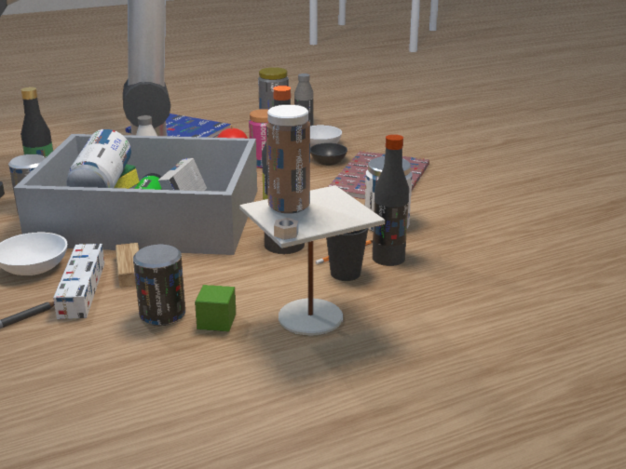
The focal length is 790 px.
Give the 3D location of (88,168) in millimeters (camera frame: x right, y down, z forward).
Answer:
(-407, -119, 1427)

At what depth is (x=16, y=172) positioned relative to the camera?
155.7 cm

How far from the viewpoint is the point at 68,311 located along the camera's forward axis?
49.12 inches

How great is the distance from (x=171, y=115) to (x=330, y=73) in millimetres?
664

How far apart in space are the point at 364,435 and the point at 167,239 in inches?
23.79

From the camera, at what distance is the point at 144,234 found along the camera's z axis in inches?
57.04

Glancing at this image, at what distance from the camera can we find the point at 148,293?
47.57 inches

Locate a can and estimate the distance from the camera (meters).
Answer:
[159,285], 1.201 meters

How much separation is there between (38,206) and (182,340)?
44.0cm

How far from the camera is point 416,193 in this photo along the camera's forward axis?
67.42 inches

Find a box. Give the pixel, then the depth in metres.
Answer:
(183, 177), 1.526 metres

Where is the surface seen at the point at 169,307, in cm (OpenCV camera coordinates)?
(-22.3, 11.3, 122.3)

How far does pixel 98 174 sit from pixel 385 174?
0.518 m

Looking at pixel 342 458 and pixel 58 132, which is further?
pixel 58 132

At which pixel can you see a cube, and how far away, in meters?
(215, 308), 1.206 meters

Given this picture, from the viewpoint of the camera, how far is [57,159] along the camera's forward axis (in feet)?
5.216

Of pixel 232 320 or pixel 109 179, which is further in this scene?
pixel 109 179

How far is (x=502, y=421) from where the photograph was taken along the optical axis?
1038 mm

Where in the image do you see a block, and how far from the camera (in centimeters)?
(126,263), 136.4 centimeters

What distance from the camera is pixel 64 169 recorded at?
1631 mm

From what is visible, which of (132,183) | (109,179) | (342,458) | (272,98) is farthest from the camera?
(272,98)
